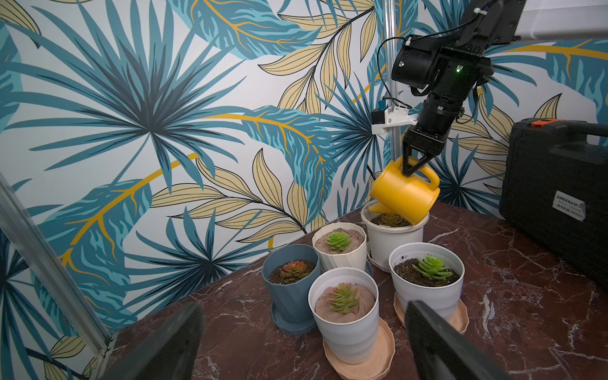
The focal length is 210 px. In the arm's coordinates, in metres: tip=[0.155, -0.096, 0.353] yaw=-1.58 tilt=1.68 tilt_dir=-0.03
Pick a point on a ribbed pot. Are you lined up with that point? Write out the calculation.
Ribbed pot: pixel (339, 260)
Spot straight below the gripper: below the picture
Error right in the picture ≈ 0.041 m
Error up in the picture ≈ 0.331 m
Picture right, in the arm's axes = (cos(yaw), sin(yaw)) = (cos(-1.58), sin(-1.58)) = (-0.009, -1.000)
Picture up, in the arm's axes = (-sin(yaw), cos(yaw)) = (1.000, -0.009)
Move = error right × picture right + error up × picture up = 0.041 × (-0.009, -1.000) + 0.331 × (1.000, -0.009) = (0.331, -0.044) m
New position = tip + move = (0.155, -0.096) + (0.331, -0.044) = (0.486, -0.140) m
Distance to move = √(0.331² + (-0.044)²) = 0.334 m
Lined up (within 0.02 m)? 0.334 ≥ 0.02, so no
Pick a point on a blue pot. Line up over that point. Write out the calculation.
Blue pot: pixel (289, 295)
Spot straight below the gripper: below the picture
Error right in the picture ≈ -0.073 m
Error up in the picture ≈ 0.268 m
Picture right, in the arm's axes = (cos(yaw), sin(yaw)) = (cos(-1.58), sin(-1.58)) = (-0.009, -1.000)
Picture up, in the arm's axes = (-sin(yaw), cos(yaw)) = (1.000, -0.009)
Move = error right × picture right + error up × picture up = -0.073 × (-0.009, -1.000) + 0.268 × (1.000, -0.009) = (0.269, 0.071) m
New position = tip + move = (0.155, -0.096) + (0.269, 0.071) = (0.424, -0.025) m
Distance to move = √(0.269² + 0.071²) = 0.278 m
Lined up before the move (within 0.02 m)? 0.278 ≥ 0.02, so no
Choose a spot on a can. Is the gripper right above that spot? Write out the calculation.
Can: pixel (404, 197)
Spot straight below the gripper: below the picture
Error right in the picture ≈ 0.198 m
Error up in the picture ≈ 0.353 m
Picture right, in the arm's axes = (cos(yaw), sin(yaw)) = (cos(-1.58), sin(-1.58)) = (-0.009, -1.000)
Picture up, in the arm's axes = (-sin(yaw), cos(yaw)) = (1.000, -0.009)
Move = error right × picture right + error up × picture up = 0.198 × (-0.009, -1.000) + 0.353 × (1.000, -0.009) = (0.351, -0.201) m
New position = tip + move = (0.155, -0.096) + (0.351, -0.201) = (0.506, -0.297) m
Distance to move = √(0.351² + (-0.201)²) = 0.404 m
Lined up (within 0.02 m)? 0.404 ≥ 0.02, so no
